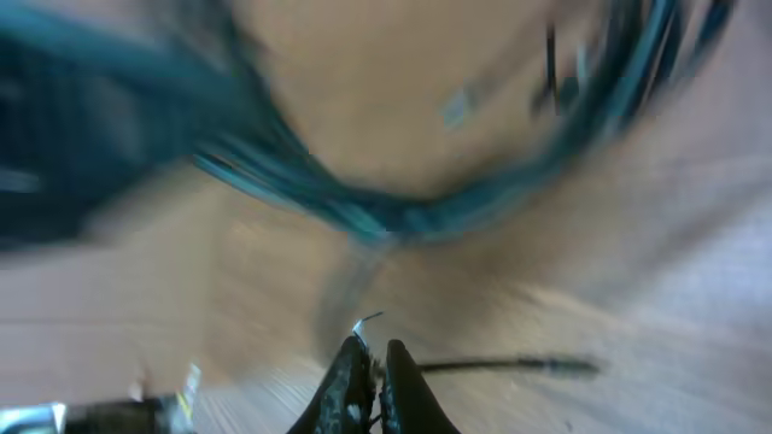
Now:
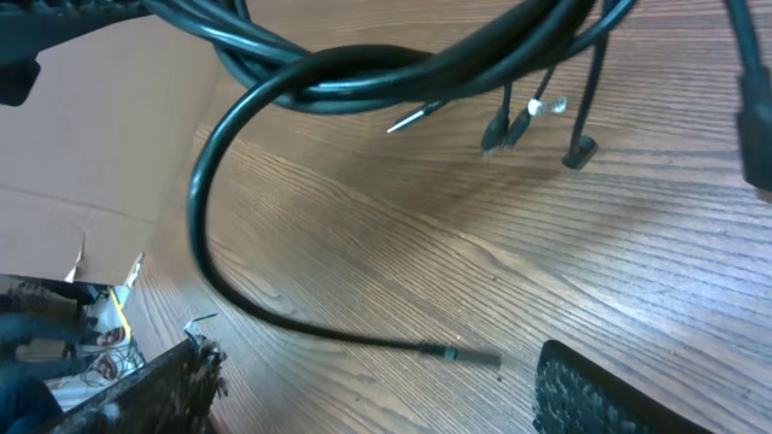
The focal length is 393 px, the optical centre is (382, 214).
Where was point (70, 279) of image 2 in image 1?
[137, 394]
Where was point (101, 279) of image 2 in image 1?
[165, 387]
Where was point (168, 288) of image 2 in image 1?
[227, 387]
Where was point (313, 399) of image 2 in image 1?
out of view
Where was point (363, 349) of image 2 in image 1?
hidden
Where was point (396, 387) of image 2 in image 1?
out of view
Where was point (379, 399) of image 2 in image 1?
out of view
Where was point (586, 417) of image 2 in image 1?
on the gripper
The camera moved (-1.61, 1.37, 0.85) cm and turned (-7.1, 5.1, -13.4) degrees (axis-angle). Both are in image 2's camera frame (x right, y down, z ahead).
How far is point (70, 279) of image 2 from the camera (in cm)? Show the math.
Match in image 1: (137, 394)
Lens distortion: small
Corrected for the turn = (137, 394) rotated by (7.1, -5.1, 13.4) degrees = (66, 282)
Parallax in x = 66 − 70 = -4 px, too small to triangulate
Depth ≈ 74.8 cm
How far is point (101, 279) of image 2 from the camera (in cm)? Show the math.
Match in image 1: (165, 387)
Lens distortion: small
Corrected for the turn = (165, 387) rotated by (7.1, -5.1, 13.4) degrees = (97, 281)
Parallax in x = 97 − 101 = -4 px, too small to triangulate
Depth ≈ 78.7 cm
